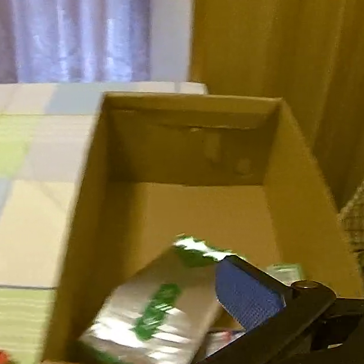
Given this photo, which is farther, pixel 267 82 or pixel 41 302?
pixel 267 82

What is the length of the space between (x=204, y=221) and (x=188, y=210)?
2.5cm

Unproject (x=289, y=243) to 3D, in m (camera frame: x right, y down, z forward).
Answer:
(0.117, 0.065, 0.440)

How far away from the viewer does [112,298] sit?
333mm

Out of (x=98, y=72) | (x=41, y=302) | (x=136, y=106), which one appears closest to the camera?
(x=41, y=302)

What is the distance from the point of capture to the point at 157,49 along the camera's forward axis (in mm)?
1291

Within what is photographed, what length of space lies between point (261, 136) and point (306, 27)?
36.2 cm

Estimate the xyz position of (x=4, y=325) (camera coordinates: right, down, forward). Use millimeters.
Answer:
(-162, 140, 358)

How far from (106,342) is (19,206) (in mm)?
248

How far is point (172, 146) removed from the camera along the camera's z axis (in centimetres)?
50.5

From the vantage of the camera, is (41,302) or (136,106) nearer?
(41,302)

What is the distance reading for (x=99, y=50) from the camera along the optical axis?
154.8cm

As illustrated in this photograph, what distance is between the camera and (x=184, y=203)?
1.696 feet

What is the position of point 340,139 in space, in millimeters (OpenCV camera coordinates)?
(372, -90, 925)

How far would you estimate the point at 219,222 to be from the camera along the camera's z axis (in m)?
0.50

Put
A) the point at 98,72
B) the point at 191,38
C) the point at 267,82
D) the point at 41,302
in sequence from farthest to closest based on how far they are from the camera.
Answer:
the point at 98,72 > the point at 267,82 > the point at 191,38 > the point at 41,302

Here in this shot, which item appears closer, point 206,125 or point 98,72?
point 206,125

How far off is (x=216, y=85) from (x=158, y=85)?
0.11 metres

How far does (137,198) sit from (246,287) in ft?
1.32

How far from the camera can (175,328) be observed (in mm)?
318

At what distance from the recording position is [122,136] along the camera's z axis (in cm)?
49.4

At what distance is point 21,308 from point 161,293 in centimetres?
14.5

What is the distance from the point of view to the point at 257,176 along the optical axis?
21.33 inches
